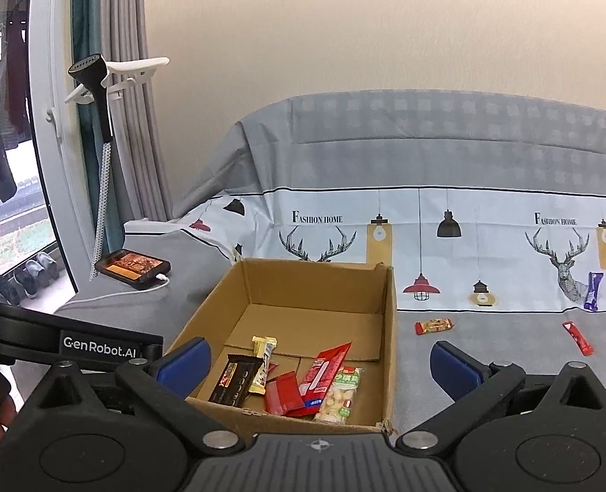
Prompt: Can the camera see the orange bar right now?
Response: yes

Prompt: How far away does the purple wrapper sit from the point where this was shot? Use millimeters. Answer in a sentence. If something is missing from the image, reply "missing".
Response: It's 558mm away.

